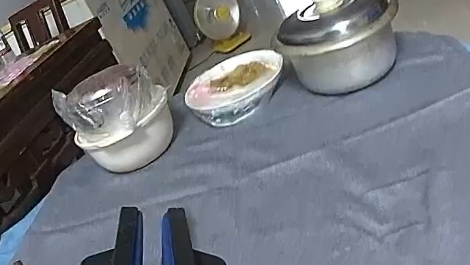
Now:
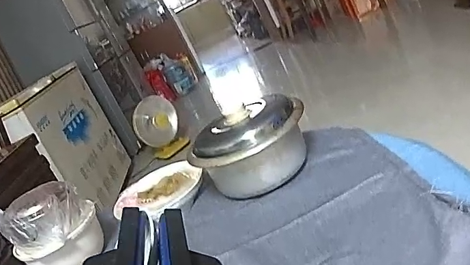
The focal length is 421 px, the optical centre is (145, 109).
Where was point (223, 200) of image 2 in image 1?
[306, 94]
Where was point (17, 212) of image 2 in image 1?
[82, 95]
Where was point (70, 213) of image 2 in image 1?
[140, 98]
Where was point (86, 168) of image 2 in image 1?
[145, 57]
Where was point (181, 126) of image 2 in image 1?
[242, 21]
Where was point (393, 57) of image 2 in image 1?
out of view
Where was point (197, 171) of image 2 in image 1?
[279, 60]
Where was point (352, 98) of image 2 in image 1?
[419, 12]
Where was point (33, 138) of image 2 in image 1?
[96, 21]
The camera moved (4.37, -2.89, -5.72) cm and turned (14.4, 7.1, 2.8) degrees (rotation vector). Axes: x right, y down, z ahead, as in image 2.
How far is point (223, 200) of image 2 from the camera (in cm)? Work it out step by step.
Same point in image 1: (306, 94)
Lens distortion: too large to triangulate
Estimated depth ≈ 72.5 cm
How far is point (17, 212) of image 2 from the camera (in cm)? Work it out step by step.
Same point in image 1: (82, 95)
Lens distortion: too large to triangulate
Estimated depth ≈ 71.4 cm
